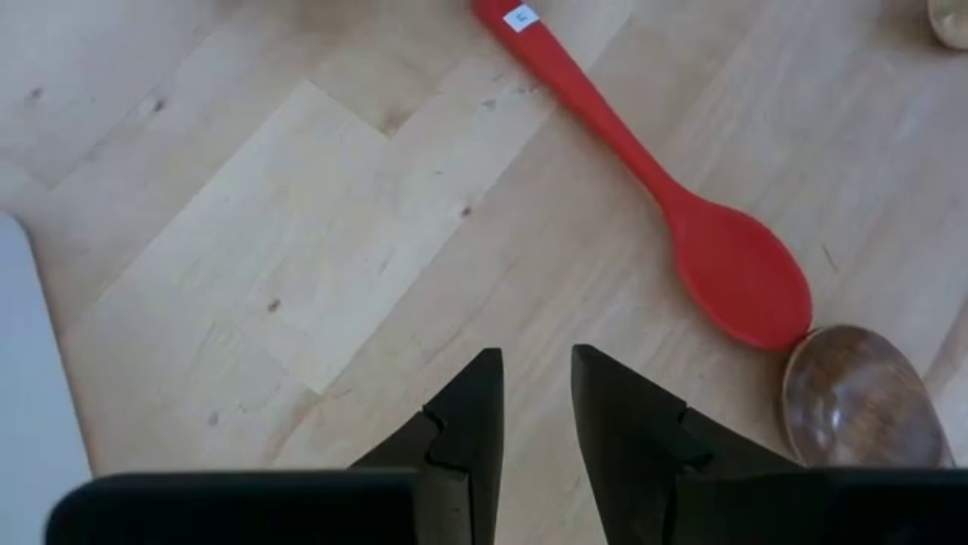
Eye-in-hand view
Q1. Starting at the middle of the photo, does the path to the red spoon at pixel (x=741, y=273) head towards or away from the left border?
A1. away from

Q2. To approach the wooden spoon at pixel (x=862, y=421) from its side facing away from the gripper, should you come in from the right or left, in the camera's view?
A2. right

